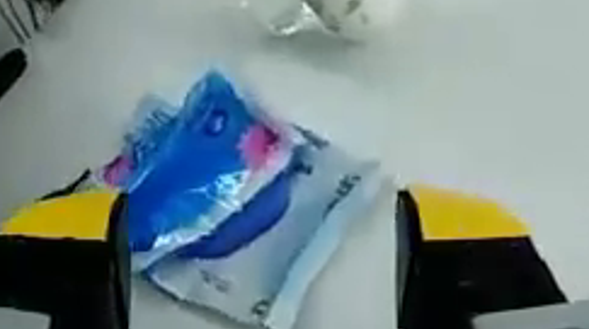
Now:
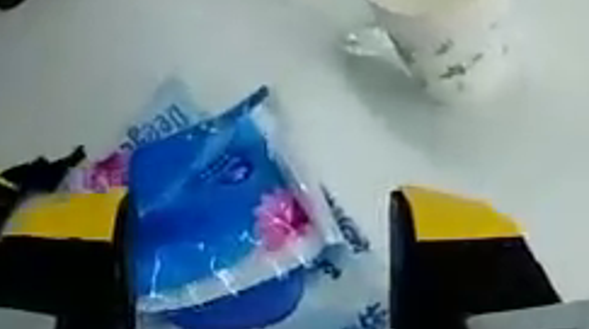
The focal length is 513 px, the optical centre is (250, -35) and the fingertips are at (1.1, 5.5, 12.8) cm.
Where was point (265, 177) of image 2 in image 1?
[238, 120]
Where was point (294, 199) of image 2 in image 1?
[265, 128]
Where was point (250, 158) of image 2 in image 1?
[223, 105]
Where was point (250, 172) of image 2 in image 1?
[226, 120]
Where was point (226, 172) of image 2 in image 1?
[207, 121]
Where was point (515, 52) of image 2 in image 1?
out of view
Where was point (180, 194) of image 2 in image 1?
[174, 147]
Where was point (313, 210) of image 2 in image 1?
[280, 129]
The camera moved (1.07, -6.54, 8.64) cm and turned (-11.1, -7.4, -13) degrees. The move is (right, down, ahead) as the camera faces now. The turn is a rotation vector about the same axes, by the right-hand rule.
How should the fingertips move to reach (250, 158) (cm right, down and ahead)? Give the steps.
Match in image 1: (223, 105)
Lens distortion: small
Corrected for the turn = (223, 105) rotated by (11.1, 7.4, 13) degrees = (270, 1)
Parallax in y = 1 - 158 = -157 px
Pixels from centre = 1 - (-35) = 36 px
Depth = (focal length * move down - pixels from centre * move ahead) / parallax = (513 * (-6.54) - 36 * 8.64) / (-157) = (-3355.02 - 311.04) / (-157) = -3666.06 / (-157) = 23.4 cm
Right of the camera ~ 0.0 cm
Down from the camera ~ 9.3 cm
From the fingertips = (right, down, depth) - fingertips = (0.0, 9.3, 23.4) - (1.1, 5.5, 12.8) = (-1.1, 3.8, 10.6) cm
Between the fingers? no
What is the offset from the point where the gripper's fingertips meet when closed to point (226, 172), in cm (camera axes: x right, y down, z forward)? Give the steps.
Match in image 1: (207, 121)
Lens distortion: large, but it mostly cancels out here
Corrected for the turn = (207, 121) rotated by (11.1, 7.4, 13) degrees = (252, 12)
Parallax in y = 12 - 172 = -160 px
Pixels from centre = 12 - (-35) = 47 px
Depth = (focal length * move down - pixels from centre * move ahead) / parallax = (513 * (-6.54) - 47 * 8.64) / (-160) = (-3355.02 - 406.08) / (-160) = -3761.1 / (-160) = 23.5 cm
Right of the camera ~ -1.2 cm
Down from the camera ~ 10.2 cm
From the fingertips = (right, down, depth) - fingertips = (-1.2, 10.2, 23.5) - (1.1, 5.5, 12.8) = (-2.3, 4.7, 10.7) cm
Between the fingers? no
